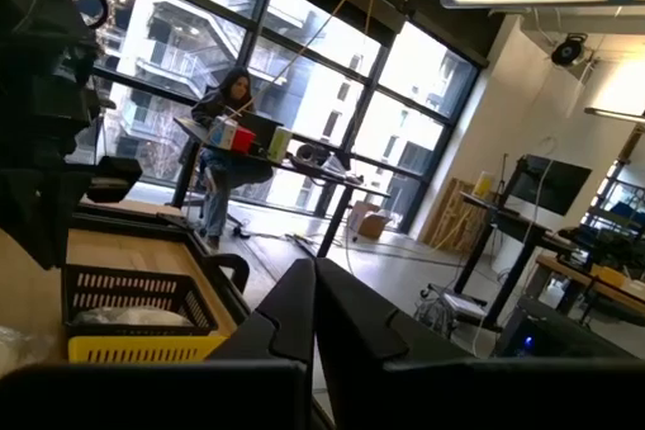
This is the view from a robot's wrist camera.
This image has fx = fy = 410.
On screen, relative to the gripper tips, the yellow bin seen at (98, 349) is lower.
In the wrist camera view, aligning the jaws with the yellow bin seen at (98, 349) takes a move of 16.8 centimetres left and 18.9 centimetres down.
